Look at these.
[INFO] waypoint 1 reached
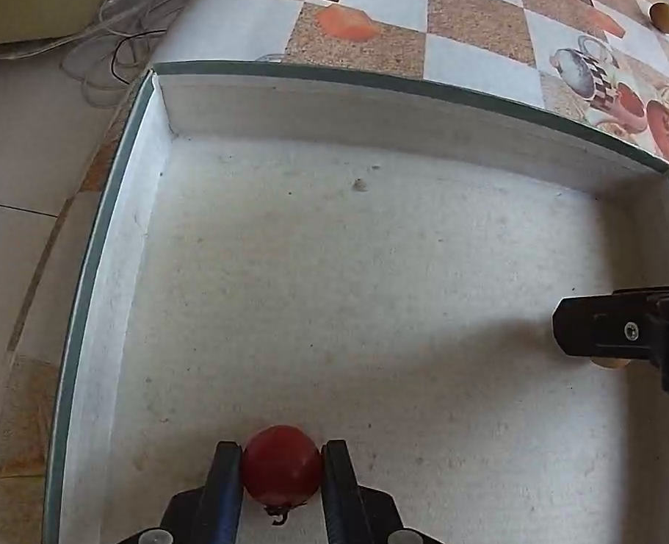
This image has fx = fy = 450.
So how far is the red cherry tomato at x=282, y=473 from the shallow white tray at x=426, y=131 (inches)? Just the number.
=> 4.9
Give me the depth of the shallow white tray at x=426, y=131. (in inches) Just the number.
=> 6.2
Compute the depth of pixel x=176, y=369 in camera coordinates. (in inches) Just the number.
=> 5.0
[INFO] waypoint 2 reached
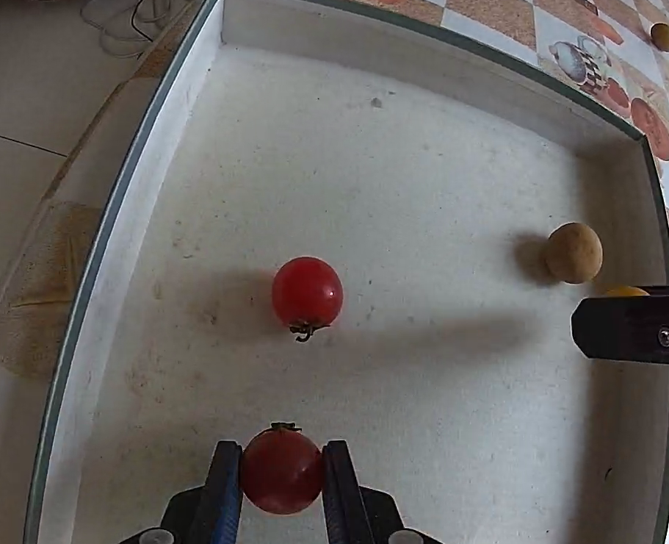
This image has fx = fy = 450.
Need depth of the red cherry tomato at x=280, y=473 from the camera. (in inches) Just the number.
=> 4.0
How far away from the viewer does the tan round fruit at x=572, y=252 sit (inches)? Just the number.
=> 6.2
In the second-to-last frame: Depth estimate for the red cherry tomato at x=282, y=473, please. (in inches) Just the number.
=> 4.1
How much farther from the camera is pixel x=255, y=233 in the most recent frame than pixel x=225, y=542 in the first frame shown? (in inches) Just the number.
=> 2.9
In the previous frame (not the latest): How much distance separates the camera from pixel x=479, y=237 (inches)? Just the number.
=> 6.1
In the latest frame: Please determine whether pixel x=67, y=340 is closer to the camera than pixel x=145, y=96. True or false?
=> True.
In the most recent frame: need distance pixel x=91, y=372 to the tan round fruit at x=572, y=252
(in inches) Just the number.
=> 6.7
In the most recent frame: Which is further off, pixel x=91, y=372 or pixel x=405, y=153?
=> pixel x=405, y=153
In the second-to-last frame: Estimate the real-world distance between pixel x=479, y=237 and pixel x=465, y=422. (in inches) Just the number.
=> 2.5
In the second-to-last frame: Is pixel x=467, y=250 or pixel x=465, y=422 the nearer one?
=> pixel x=465, y=422
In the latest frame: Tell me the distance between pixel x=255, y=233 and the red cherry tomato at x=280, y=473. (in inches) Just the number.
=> 3.2
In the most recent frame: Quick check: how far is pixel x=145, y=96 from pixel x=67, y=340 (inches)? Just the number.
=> 4.5
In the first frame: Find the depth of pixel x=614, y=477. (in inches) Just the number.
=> 5.0
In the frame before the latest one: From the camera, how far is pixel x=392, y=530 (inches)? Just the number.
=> 3.1
